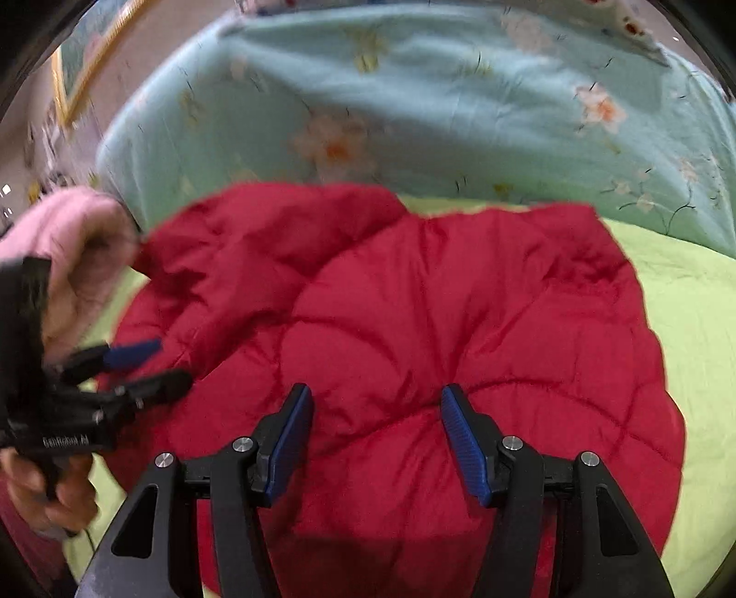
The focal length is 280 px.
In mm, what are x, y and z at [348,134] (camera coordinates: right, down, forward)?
(-28, -202, 271)

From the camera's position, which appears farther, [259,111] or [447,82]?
[259,111]

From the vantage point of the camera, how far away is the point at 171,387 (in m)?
0.13

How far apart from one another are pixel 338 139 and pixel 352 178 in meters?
0.06

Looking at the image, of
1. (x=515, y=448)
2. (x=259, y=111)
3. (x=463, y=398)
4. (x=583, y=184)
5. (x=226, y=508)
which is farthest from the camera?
(x=259, y=111)

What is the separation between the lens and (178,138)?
299 mm

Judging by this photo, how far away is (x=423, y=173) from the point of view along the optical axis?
0.963 ft

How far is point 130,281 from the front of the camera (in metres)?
0.45

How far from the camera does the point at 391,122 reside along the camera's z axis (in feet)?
0.81

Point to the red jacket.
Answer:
(460,322)

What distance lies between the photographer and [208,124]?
0.28m

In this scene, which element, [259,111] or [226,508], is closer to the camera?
[226,508]

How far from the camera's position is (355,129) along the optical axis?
262 millimetres

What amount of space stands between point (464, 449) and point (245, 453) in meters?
0.07

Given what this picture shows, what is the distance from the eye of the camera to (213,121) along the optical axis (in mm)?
276

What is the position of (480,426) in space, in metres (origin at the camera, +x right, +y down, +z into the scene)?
(0.034, 0.036, 0.081)

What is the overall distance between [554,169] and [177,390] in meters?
0.39

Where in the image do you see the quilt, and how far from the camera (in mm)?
(414, 92), 221 mm

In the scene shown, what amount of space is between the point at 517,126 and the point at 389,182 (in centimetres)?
16.7
